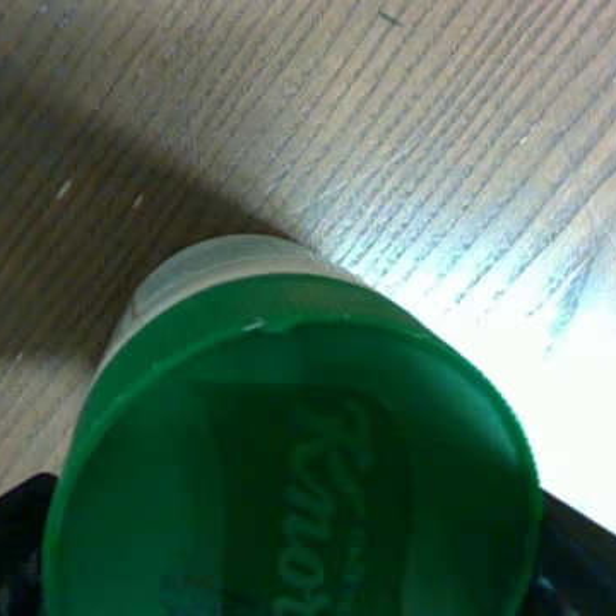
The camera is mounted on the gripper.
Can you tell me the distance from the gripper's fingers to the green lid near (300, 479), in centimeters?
~1.6 centimeters.
